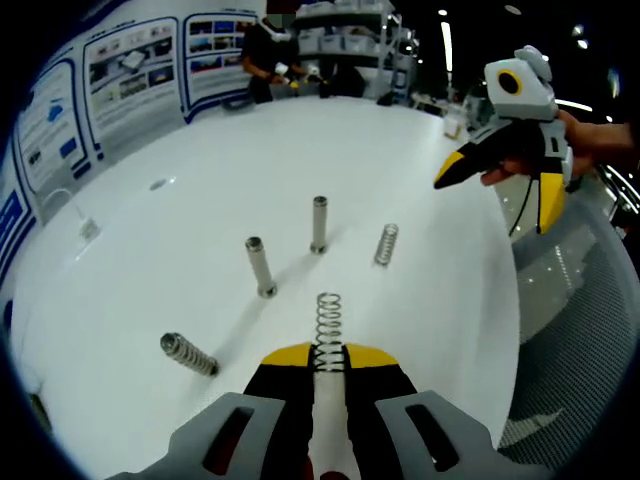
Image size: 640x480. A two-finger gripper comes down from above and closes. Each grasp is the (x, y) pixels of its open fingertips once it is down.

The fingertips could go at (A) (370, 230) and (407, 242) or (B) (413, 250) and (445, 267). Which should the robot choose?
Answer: A

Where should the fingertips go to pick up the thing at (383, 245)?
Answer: [[373, 233], [402, 241]]

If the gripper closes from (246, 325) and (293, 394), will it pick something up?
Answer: No

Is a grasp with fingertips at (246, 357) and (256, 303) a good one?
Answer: No

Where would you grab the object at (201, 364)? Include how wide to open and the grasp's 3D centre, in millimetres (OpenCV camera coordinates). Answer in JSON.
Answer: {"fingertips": [[182, 326], [215, 392]], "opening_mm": 53, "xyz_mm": [-80, 71, 102]}

